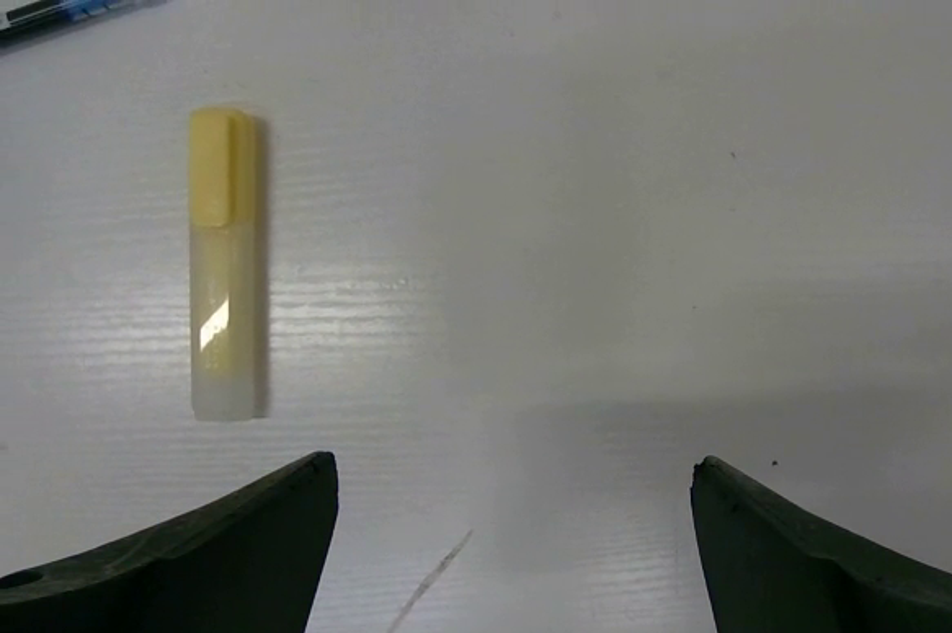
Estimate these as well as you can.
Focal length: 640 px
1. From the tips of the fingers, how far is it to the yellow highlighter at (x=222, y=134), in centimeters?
17.8
